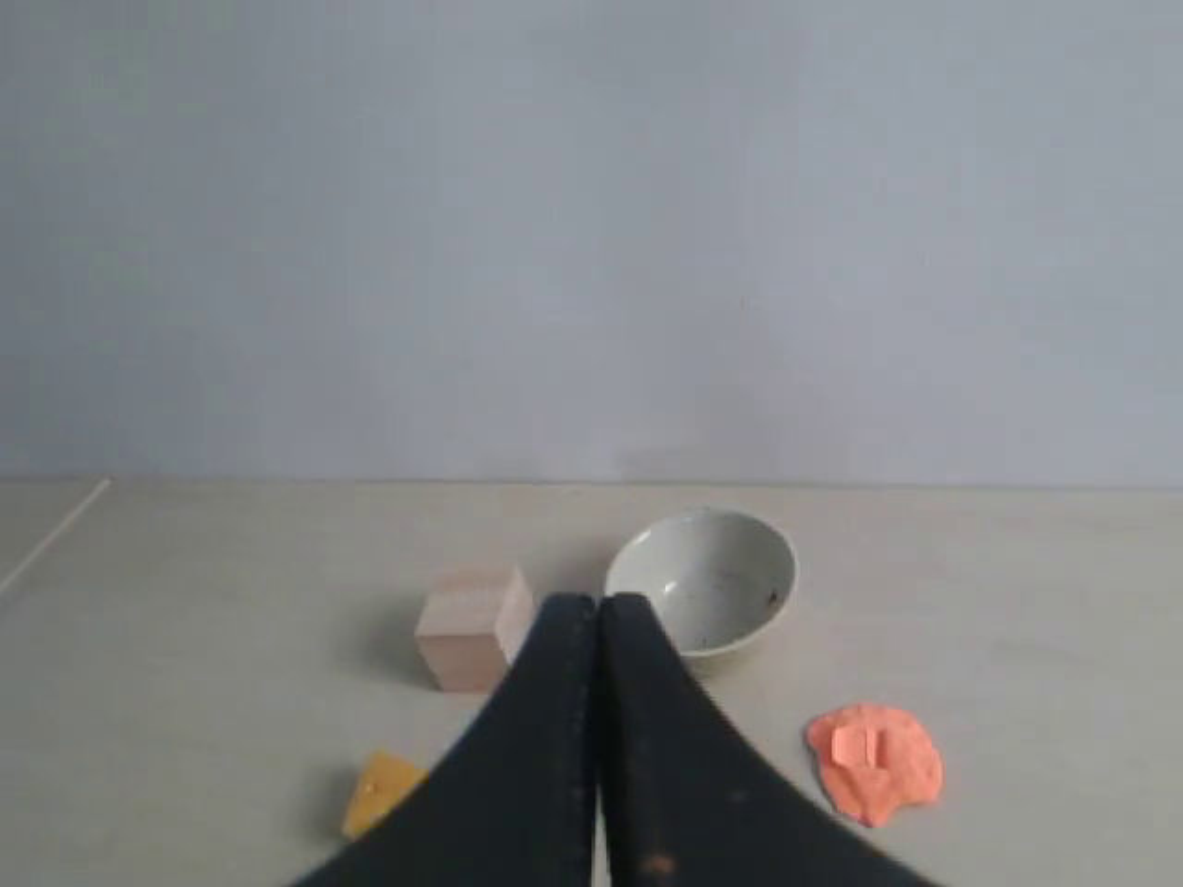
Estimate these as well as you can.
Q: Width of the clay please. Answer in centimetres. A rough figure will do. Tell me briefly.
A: 6 centimeters, roughly.
